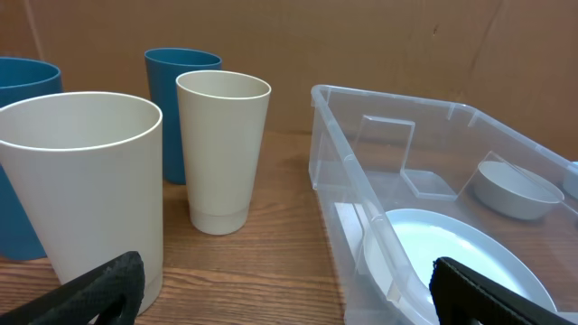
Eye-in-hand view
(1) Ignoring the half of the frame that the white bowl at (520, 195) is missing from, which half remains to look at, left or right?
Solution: right
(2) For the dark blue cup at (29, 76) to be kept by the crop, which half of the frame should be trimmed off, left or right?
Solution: right
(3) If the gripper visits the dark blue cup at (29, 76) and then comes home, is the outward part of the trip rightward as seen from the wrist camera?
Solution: no
